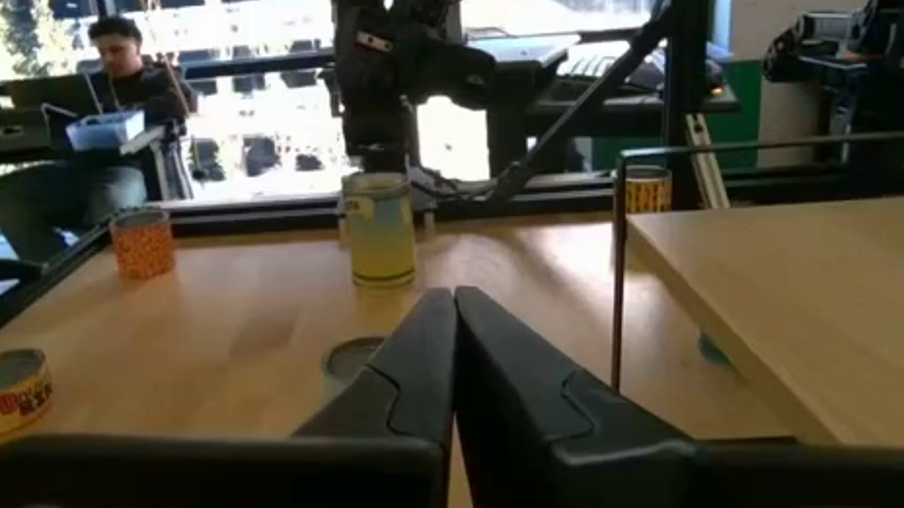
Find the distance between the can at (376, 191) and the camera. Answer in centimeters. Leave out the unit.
60.0
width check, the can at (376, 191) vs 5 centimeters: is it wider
yes
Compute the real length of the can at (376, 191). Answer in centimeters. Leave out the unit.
11.0
